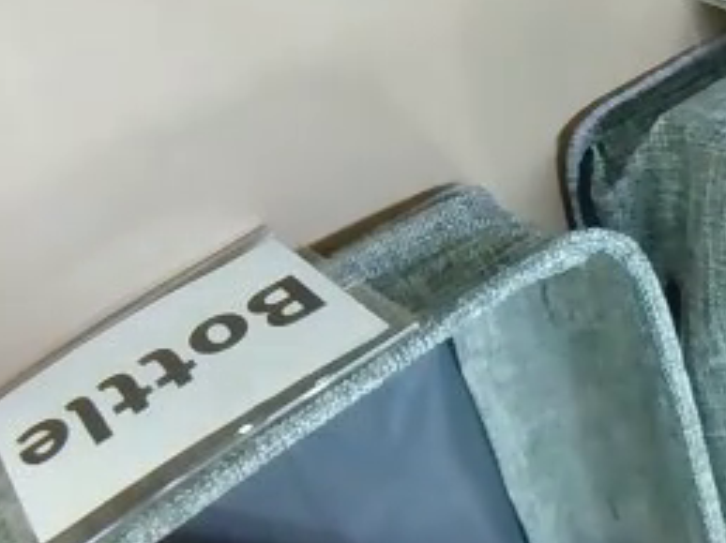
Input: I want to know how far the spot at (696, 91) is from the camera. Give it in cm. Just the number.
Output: 40.6
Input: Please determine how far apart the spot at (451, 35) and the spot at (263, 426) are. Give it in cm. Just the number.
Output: 17.3
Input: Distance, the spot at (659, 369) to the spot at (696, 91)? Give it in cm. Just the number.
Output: 13.7
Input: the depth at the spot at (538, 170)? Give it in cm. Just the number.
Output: 39.4
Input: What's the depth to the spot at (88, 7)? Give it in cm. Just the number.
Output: 30.1
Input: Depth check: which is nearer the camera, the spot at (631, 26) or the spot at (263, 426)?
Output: spot at (263, 426)
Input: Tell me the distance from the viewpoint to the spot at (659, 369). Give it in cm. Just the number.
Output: 33.3
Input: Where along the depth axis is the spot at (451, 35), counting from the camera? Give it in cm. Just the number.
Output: 36.4
